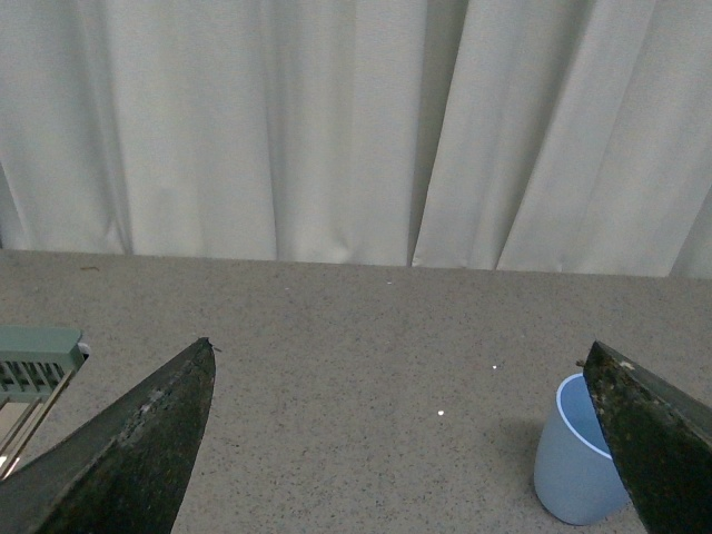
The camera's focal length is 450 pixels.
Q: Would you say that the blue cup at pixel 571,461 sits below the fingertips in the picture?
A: Yes
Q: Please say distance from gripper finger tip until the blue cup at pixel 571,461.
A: Roughly 28 cm
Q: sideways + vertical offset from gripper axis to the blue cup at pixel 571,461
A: 14 cm right, 20 cm down
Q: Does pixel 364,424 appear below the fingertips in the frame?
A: Yes
